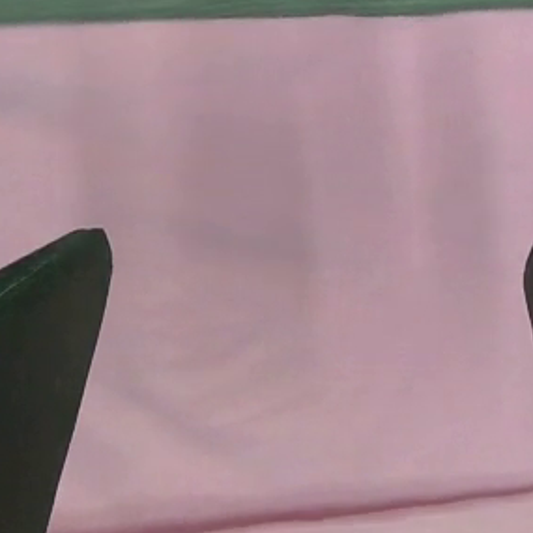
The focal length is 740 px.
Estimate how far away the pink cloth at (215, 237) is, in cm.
27.3
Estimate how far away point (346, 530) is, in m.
0.269
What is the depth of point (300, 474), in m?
0.269
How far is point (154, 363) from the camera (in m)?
0.266
